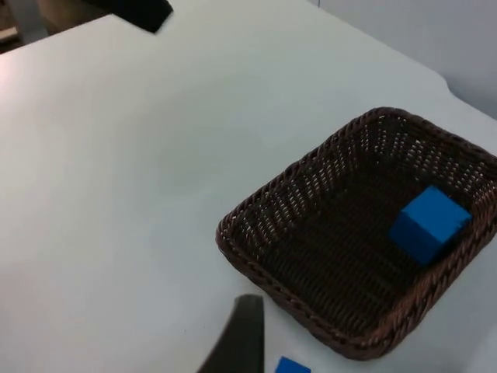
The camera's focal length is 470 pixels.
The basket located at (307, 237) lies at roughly 51.3 centimetres from the camera.
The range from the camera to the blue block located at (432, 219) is 46.1 centimetres.
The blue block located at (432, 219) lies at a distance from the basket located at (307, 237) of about 12.6 centimetres.
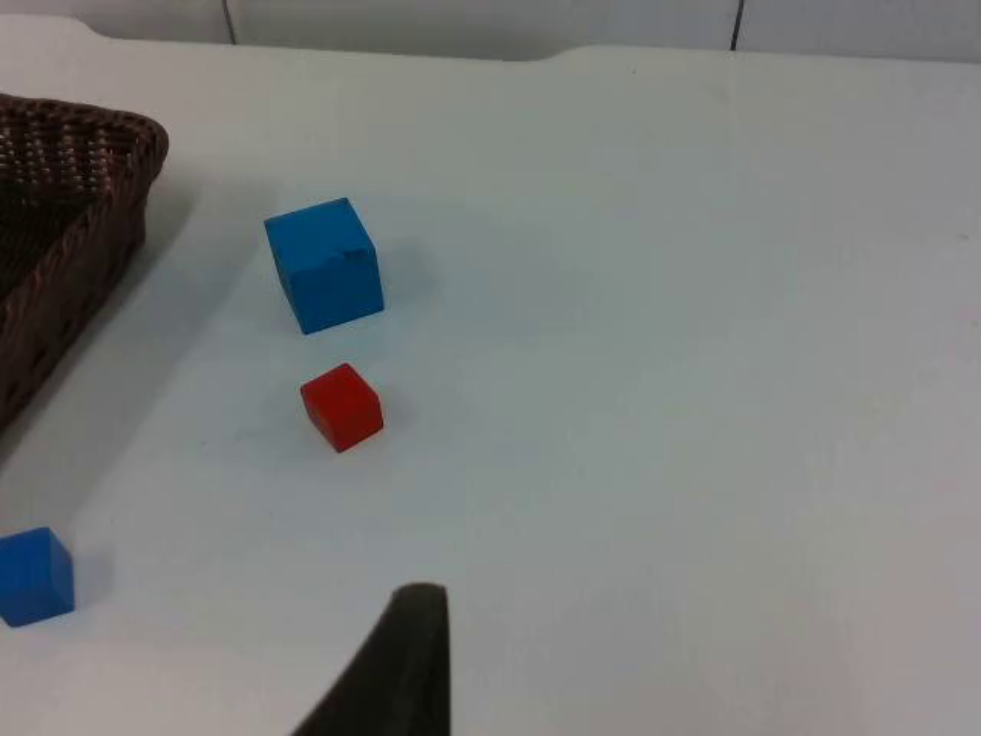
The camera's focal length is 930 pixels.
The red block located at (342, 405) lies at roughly 46.4 centimetres from the camera.
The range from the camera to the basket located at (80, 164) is 57.5 centimetres.
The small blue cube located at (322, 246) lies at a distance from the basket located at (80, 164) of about 18.5 centimetres.
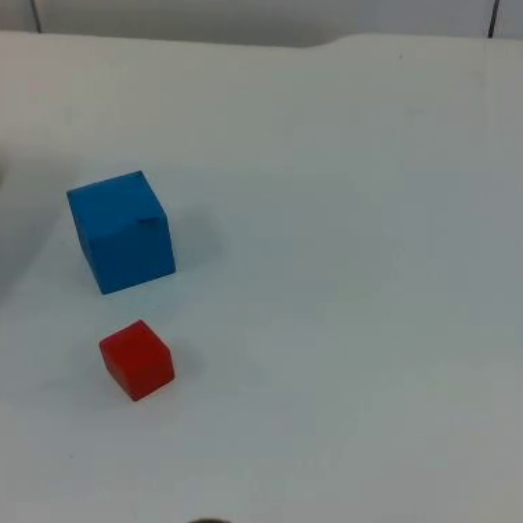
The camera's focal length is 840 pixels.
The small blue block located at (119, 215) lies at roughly 50.3 centimetres from the camera.
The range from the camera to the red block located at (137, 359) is 46.4 centimetres.
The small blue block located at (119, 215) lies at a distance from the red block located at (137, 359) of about 9.6 centimetres.
